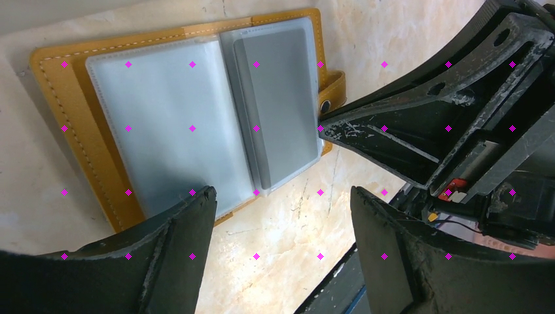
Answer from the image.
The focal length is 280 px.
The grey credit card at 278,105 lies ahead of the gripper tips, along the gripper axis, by 5 centimetres.
